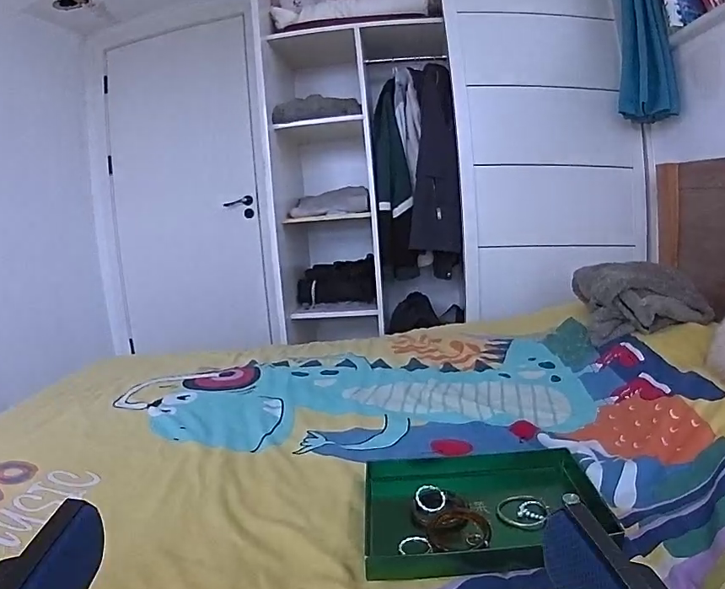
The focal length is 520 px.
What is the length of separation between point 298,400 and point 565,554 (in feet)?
3.161

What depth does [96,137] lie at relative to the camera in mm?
2500

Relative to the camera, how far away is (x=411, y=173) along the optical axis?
6.501 ft

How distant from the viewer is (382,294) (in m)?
2.011

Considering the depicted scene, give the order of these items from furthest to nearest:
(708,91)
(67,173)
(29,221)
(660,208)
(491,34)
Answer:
(67,173) > (29,221) > (491,34) > (660,208) > (708,91)

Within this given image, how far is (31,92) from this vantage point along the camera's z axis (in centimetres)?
201.8

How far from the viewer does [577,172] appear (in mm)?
1776

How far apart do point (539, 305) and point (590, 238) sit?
323 millimetres

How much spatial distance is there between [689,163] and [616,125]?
1.478 feet

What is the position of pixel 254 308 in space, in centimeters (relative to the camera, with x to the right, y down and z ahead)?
(-54.3, 6.9, 257.5)

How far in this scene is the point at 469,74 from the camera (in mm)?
1758

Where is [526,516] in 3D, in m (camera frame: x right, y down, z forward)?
(0.213, 0.274, 0.592)

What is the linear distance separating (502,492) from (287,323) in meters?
1.468

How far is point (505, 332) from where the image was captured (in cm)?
146.0

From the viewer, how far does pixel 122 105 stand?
8.122ft

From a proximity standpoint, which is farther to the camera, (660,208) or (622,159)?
(622,159)

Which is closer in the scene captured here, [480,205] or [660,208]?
[660,208]

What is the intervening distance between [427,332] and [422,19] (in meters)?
1.202

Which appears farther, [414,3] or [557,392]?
[414,3]

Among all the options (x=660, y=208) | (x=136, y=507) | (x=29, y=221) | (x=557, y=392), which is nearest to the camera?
(x=136, y=507)

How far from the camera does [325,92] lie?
230.5 cm

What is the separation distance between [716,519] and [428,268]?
1763 millimetres

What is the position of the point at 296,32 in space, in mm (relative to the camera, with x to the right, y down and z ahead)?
(-241, -1045, 1861)
